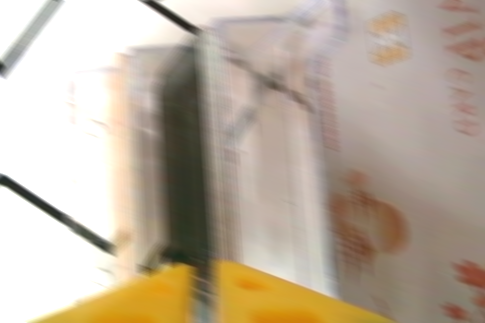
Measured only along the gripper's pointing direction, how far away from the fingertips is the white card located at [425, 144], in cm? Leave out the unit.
1.6
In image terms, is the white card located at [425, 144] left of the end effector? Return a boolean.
False
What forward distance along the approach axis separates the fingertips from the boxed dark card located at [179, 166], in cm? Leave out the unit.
3.9
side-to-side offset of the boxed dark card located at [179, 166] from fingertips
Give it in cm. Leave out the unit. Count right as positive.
-0.7
